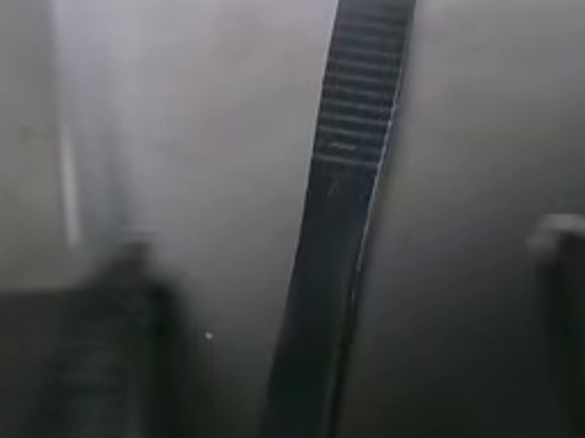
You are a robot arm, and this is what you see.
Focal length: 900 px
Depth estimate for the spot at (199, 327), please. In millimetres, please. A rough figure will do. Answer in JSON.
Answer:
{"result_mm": 98}
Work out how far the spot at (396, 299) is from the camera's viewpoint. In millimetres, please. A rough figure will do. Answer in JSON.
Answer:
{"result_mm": 98}
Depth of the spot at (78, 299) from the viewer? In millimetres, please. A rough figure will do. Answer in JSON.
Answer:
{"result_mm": 78}
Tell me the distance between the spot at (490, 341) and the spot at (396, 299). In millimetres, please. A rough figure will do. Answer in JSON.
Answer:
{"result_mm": 11}
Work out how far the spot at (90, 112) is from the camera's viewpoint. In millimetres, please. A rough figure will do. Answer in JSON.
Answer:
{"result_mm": 106}
